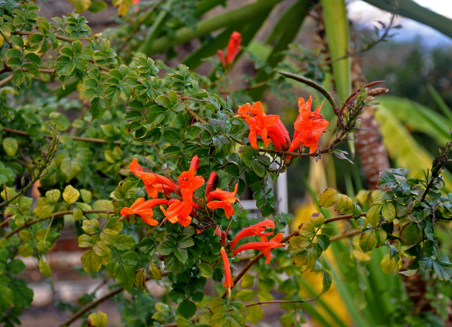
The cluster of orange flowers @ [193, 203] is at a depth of 40.1 cm.
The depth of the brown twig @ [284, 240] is 46.8 cm.
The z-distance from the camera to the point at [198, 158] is 42.1 cm.
